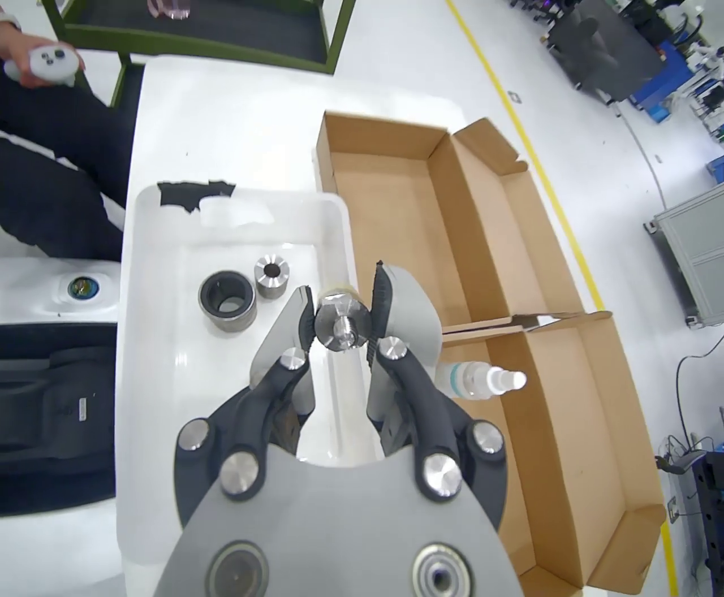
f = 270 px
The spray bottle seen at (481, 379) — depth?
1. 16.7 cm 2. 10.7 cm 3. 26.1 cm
3.
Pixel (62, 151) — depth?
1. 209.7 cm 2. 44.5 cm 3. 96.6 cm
2.
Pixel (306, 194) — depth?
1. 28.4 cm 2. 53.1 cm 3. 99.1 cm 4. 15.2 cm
1.
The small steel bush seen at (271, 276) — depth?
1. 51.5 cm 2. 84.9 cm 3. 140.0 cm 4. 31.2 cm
4.
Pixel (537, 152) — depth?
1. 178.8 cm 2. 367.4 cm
1.
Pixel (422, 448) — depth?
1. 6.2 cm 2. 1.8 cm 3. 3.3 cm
1.
